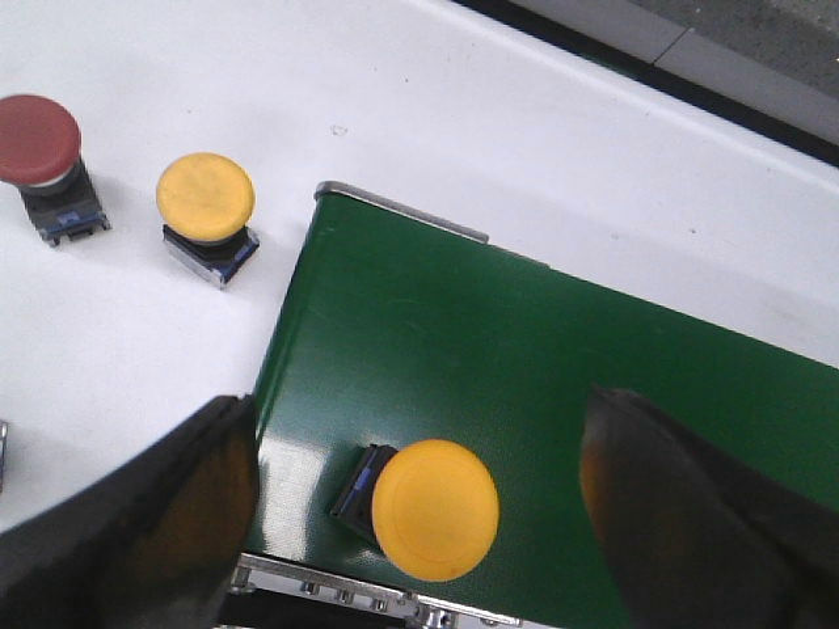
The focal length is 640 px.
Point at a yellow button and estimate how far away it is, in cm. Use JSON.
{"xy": [433, 509], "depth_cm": 17.9}
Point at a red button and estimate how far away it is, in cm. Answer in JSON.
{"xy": [38, 139], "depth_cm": 25.4}
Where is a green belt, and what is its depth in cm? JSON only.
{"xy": [525, 355], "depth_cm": 28.8}
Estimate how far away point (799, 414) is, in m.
0.316
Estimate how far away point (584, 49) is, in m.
0.435
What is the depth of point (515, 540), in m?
0.265
